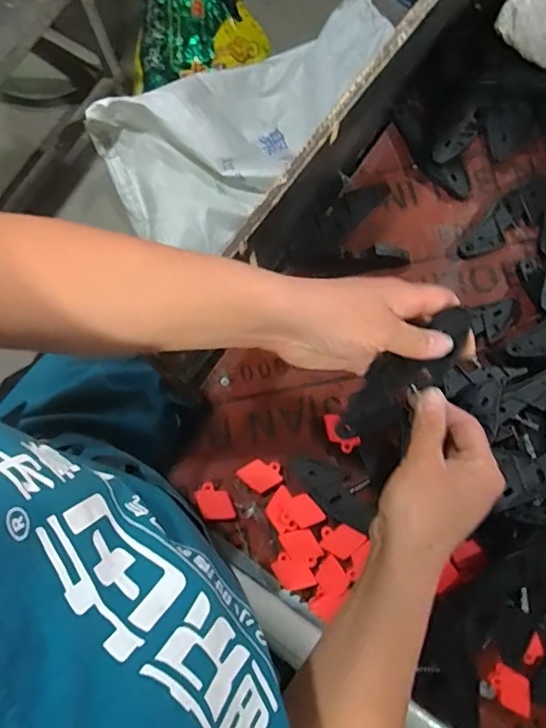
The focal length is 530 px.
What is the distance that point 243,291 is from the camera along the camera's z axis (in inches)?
12.62

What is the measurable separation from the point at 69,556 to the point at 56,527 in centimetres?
1.4

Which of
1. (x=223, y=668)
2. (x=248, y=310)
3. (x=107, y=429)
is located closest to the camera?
(x=223, y=668)

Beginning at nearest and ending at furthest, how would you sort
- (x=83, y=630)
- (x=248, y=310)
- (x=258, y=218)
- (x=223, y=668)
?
(x=83, y=630) → (x=223, y=668) → (x=248, y=310) → (x=258, y=218)

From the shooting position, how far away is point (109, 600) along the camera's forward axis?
243mm

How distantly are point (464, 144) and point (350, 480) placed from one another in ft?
1.234

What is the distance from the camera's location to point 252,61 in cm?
134.1

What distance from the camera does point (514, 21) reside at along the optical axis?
527 millimetres

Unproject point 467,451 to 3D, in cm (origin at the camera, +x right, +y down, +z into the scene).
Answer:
(13.0, 5.8, 35.0)

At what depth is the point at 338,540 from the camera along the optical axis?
1.638 ft

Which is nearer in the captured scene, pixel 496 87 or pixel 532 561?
pixel 532 561

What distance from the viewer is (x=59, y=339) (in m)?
0.326

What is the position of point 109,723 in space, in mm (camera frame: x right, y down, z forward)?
(-60, 133, 194)

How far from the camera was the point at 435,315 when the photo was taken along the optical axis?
1.177 feet

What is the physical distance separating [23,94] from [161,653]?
1.535m

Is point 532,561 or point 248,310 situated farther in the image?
point 532,561

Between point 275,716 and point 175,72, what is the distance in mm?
1418

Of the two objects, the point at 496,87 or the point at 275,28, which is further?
the point at 275,28

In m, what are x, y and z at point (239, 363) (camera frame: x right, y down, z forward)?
(-0.034, 0.000, 0.535)

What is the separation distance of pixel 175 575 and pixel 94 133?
1.251 metres

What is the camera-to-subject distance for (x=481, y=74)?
22.42 inches

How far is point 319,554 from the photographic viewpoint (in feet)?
1.638

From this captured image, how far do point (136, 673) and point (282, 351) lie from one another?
0.646 feet
